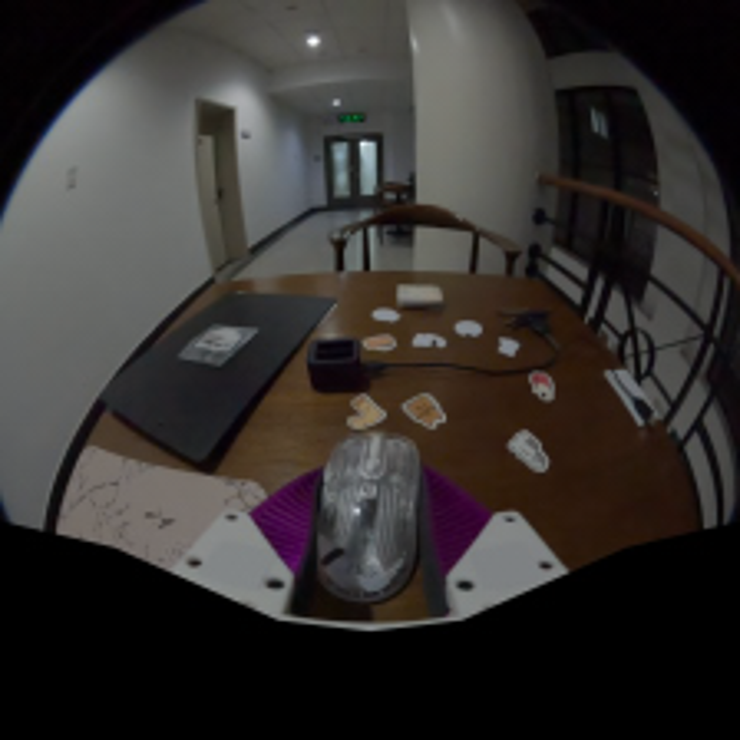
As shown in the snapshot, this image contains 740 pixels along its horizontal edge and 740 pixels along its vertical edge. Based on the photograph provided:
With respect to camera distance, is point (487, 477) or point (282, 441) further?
point (282, 441)

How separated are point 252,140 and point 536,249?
3628 millimetres

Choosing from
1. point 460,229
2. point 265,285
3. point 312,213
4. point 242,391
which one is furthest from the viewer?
point 312,213

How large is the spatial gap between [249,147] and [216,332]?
3776 mm

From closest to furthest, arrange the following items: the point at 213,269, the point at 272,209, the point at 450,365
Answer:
the point at 450,365 < the point at 213,269 < the point at 272,209

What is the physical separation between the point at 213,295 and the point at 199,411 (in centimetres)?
34.6

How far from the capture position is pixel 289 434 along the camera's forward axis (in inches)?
9.41

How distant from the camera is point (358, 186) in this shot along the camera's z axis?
17.995 feet

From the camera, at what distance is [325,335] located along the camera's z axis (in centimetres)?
36.2

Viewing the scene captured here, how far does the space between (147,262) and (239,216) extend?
1.641 metres

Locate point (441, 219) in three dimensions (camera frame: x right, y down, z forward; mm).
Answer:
(288, -611, 1047)

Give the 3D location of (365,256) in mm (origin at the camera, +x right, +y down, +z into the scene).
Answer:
(-24, -484, 1177)

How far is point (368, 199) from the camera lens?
223.62 inches

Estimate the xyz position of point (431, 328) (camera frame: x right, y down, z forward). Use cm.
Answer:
(7.9, -5.3, 37.2)

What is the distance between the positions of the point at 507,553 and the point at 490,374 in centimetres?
24.5

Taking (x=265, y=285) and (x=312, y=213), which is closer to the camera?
(x=265, y=285)

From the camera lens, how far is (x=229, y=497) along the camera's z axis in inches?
7.26

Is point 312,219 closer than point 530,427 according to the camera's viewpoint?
No

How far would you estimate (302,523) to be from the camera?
0.097 metres

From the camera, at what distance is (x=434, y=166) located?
1226 millimetres

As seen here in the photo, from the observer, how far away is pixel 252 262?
124.36 inches

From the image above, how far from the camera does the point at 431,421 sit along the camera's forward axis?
0.815 ft

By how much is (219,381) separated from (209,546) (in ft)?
0.769
